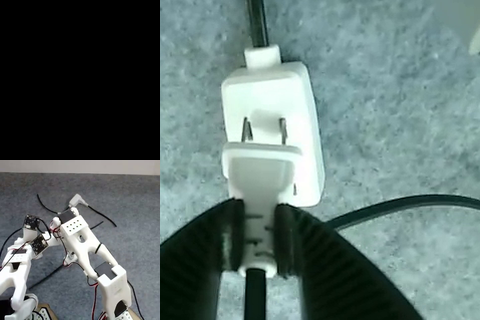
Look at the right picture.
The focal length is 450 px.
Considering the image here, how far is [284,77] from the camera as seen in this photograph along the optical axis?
143mm

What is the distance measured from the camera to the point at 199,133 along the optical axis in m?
0.171

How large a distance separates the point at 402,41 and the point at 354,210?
0.070 metres

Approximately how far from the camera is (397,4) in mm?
145

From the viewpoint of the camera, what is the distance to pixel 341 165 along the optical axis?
17.5cm

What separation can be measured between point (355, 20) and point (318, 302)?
93mm

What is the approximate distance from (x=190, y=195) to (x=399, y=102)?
3.61 inches

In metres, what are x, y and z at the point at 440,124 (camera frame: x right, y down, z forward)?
(0.043, -0.013, 0.165)

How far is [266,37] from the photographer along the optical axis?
14.9cm

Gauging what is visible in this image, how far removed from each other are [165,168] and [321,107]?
6.8cm

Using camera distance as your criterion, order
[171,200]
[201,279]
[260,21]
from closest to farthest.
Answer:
[201,279], [260,21], [171,200]

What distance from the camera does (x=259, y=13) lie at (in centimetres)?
14.5

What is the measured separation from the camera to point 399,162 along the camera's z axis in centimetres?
17.4

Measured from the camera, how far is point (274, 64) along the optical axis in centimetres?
14.7

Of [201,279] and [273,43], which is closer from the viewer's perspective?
[201,279]

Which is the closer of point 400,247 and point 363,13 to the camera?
point 363,13

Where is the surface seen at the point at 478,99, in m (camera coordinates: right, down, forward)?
(0.055, -0.021, 0.160)

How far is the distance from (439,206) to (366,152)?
0.120ft

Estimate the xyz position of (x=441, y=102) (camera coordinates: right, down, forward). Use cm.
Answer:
(4.2, -2.0, 16.1)

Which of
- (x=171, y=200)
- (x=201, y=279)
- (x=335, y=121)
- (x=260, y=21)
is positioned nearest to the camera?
(x=201, y=279)

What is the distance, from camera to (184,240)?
10.5cm

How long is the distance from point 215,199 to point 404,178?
0.076 metres
